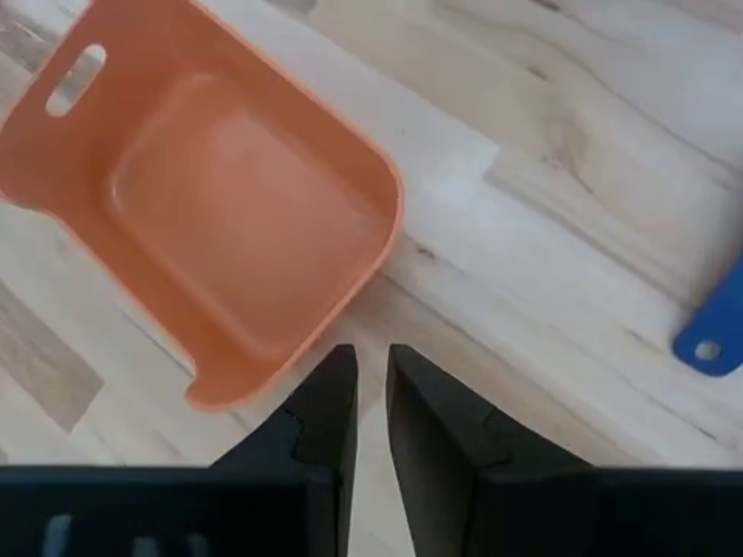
Q: If you pull the basket at (27, 155) toward the centre of the photo, on which side of it are you, right or left? Answer in JSON.
A: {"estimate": "right"}
Q: Could the gripper sweep through the whole left half of the photo and hit the part of the basket at (27, 155)? Answer in JSON.
A: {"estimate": "yes"}
